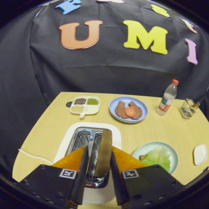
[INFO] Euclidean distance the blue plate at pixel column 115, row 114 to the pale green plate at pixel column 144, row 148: 9 inches
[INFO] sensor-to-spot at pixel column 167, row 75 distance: 24 inches
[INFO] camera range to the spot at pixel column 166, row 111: 17 inches
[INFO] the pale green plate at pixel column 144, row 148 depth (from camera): 11 inches
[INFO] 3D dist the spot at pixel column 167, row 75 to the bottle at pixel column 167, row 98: 15 inches
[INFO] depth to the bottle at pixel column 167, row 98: 15 inches
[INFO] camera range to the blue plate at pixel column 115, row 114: 18 inches
